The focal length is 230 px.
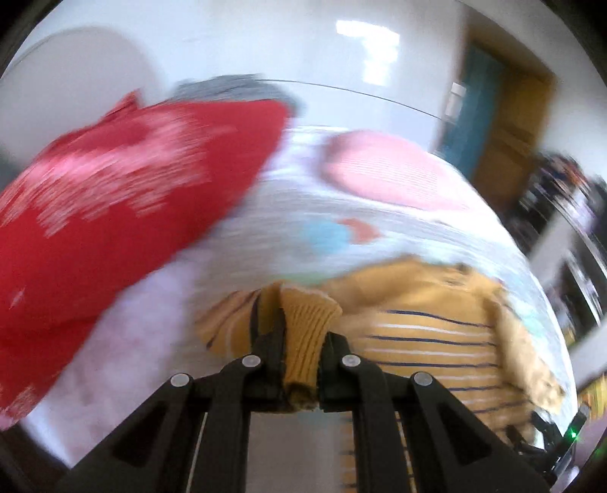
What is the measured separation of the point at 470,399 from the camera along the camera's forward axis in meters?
0.21

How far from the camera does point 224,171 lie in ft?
1.21

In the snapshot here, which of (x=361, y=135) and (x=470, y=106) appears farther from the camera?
(x=470, y=106)

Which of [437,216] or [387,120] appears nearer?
[437,216]

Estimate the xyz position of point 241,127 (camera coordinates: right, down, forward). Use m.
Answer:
(-0.129, -0.273, 0.442)

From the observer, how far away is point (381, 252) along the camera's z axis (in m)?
0.43

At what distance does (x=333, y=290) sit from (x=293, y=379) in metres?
0.29

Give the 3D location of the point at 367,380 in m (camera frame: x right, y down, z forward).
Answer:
(0.021, 0.040, 0.063)

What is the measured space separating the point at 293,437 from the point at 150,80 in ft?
5.67

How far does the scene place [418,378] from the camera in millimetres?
61

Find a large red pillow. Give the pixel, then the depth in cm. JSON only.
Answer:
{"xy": [114, 212], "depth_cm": 20.9}

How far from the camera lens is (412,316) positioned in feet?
1.06

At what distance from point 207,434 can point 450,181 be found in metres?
0.68

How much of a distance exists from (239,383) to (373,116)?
213.7 cm

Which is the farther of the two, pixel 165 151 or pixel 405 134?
pixel 405 134

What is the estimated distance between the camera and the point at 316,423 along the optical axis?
0.21 meters

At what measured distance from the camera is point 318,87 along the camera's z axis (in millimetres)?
1579

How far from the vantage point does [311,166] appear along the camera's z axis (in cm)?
72.4
